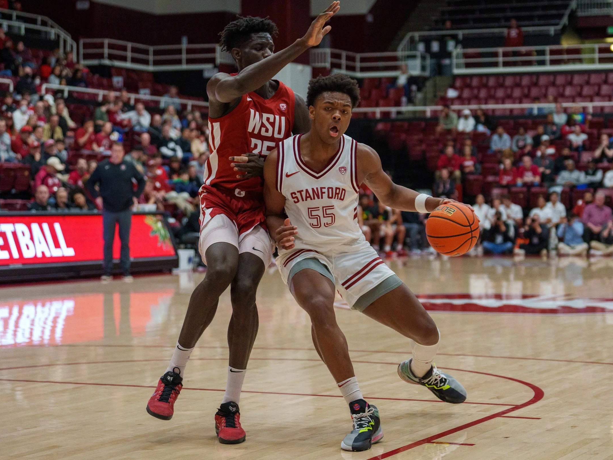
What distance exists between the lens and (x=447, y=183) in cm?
1968

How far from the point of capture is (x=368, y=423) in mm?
3920

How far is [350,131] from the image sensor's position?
23202 millimetres

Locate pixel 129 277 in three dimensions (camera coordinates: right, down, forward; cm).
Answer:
(-261, 69, 1283)

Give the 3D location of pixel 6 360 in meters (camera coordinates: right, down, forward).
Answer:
(-2.16, 0.94, 6.27)

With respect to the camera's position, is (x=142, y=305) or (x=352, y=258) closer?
(x=352, y=258)

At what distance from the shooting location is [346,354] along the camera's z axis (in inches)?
163

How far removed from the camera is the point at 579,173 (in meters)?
19.4

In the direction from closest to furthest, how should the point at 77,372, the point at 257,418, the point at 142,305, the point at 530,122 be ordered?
the point at 257,418, the point at 77,372, the point at 142,305, the point at 530,122

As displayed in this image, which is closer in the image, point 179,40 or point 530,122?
point 530,122

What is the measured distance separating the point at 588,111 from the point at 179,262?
13483mm

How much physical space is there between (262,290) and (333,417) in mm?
6935

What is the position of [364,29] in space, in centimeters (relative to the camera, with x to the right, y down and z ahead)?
(190, -650, 2811)

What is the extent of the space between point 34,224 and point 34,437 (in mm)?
8600

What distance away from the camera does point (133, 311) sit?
30.2ft

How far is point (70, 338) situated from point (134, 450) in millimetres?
3723

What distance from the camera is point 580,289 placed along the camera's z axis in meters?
11.1

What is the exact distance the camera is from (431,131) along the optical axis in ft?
74.5

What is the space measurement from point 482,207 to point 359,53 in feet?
35.6

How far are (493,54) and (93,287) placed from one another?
704 inches

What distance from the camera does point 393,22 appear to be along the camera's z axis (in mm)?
29409

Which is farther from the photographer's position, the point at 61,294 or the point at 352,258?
the point at 61,294

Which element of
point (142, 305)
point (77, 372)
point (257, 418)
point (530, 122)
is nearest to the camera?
point (257, 418)
